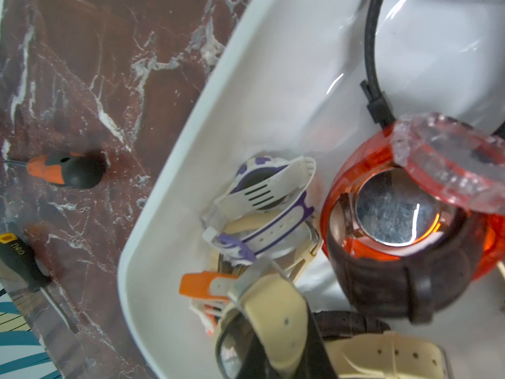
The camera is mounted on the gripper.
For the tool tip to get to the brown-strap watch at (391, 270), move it 2.9 cm to the right, 4.0 cm up and 1.9 cm back.
